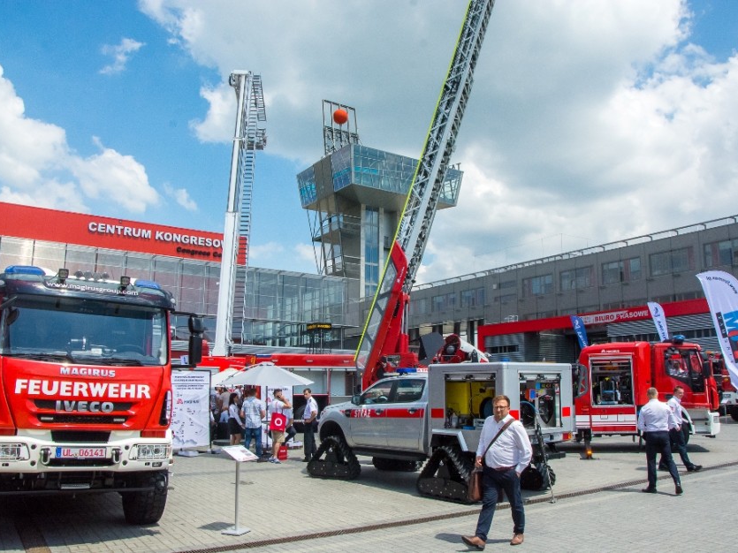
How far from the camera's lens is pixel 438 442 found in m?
10.9

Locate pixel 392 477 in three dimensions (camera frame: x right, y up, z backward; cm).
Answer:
(48, -401, -1305)

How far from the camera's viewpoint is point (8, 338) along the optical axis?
25.5 ft

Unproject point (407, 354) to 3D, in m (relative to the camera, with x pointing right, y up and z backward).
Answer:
(1.11, -2.22, -18.56)

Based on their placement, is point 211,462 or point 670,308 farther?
point 670,308

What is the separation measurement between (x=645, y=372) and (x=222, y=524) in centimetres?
1230

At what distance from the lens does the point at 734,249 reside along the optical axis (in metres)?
45.2

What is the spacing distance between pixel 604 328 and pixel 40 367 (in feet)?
130

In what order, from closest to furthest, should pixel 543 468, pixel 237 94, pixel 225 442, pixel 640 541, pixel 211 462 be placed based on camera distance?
pixel 640 541 → pixel 543 468 → pixel 211 462 → pixel 225 442 → pixel 237 94

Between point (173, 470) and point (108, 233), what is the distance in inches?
1862

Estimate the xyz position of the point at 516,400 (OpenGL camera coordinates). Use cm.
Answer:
(229, -192, -1010)

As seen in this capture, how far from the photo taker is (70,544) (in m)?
7.52

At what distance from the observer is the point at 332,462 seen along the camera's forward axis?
507 inches

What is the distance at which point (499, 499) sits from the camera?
8001mm

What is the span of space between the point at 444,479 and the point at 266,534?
11.4ft

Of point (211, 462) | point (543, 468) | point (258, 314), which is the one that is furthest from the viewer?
point (258, 314)

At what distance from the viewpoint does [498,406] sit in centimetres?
774

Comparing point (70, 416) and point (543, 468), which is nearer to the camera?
point (70, 416)

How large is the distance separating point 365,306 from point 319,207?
50.1 ft

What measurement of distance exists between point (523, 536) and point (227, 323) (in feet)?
65.1

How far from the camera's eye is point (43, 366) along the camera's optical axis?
7.66 metres

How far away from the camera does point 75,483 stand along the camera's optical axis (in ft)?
25.1

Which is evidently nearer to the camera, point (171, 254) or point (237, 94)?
point (237, 94)
